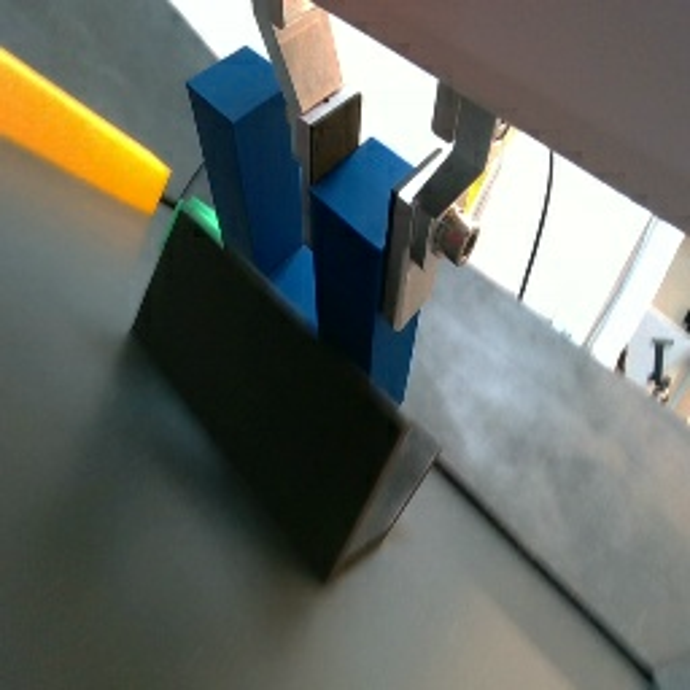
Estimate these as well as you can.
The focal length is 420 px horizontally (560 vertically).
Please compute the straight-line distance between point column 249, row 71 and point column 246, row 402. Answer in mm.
95 mm.

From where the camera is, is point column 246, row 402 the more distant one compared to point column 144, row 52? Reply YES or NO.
NO.

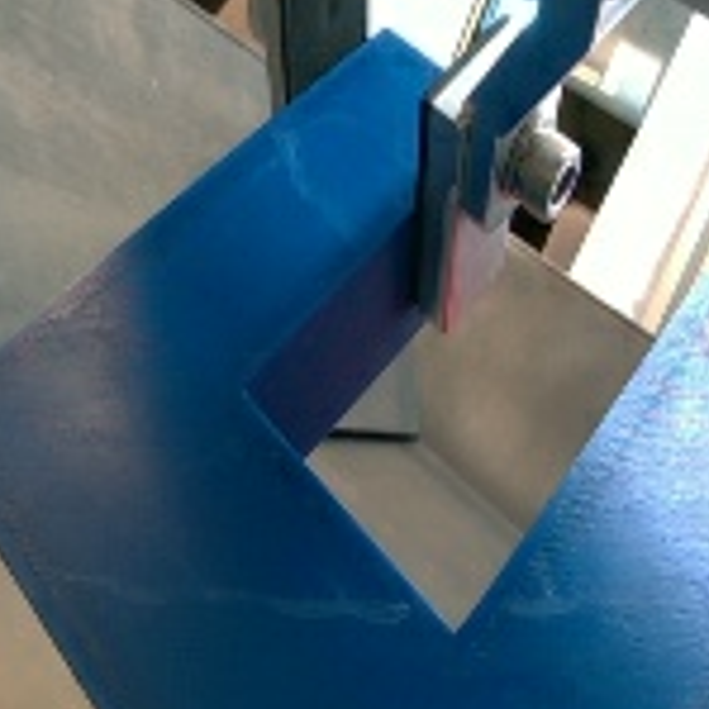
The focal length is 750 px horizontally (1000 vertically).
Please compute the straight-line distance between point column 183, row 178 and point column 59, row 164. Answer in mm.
87 mm.

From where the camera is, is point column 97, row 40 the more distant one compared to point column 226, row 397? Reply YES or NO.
YES.

